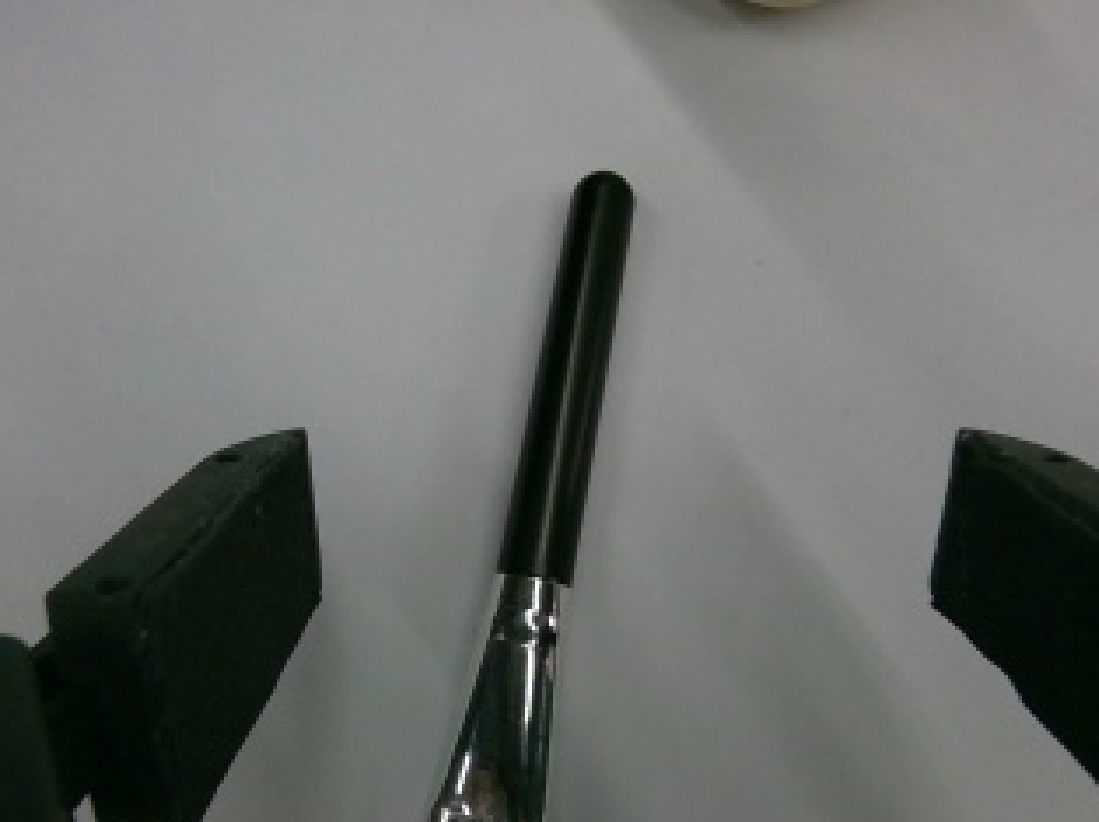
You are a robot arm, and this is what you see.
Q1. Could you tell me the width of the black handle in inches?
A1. 0.4 inches

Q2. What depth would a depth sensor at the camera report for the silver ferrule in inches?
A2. 4.2 inches

